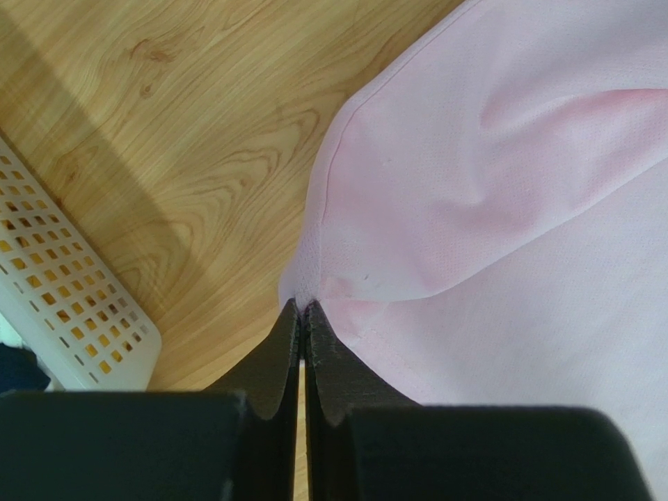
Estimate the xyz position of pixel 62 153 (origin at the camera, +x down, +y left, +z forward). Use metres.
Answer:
(-0.059, 0.166, 0.264)

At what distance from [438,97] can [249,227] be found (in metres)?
0.122

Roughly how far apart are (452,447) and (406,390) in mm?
257

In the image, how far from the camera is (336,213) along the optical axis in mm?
225

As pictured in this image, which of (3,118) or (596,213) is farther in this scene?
(3,118)

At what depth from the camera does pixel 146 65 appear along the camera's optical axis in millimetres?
241

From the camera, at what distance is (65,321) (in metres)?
0.204

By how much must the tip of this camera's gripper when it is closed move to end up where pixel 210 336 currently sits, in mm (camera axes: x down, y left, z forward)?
(35, 70, 137)

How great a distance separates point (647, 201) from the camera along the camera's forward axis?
224 mm

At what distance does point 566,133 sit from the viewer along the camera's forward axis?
212 mm

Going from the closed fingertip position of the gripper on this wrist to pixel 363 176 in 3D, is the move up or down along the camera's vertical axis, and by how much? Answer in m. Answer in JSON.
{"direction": "up", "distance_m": 0.057}

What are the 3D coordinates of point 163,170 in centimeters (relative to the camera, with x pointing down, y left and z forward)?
(-4.7, 10.0, 25.7)

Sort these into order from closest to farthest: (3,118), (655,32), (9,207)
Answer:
(655,32) < (9,207) < (3,118)

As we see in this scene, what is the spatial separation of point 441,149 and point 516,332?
111 mm

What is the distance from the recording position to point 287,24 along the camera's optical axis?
0.224 m

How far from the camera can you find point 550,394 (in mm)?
262

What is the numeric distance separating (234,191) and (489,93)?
0.458ft

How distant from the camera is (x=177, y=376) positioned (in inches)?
11.81

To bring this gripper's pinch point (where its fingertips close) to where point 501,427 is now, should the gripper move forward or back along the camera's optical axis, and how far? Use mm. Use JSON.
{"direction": "back", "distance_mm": 116}

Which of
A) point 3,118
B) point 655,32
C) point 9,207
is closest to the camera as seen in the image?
point 655,32

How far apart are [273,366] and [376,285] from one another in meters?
0.152

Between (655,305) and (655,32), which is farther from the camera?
(655,305)

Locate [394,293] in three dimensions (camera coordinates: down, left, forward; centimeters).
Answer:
(2.3, -3.1, 24.2)

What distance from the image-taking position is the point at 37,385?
0.202m

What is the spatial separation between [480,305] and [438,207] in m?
0.064

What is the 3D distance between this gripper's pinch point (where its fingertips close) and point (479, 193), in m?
0.119
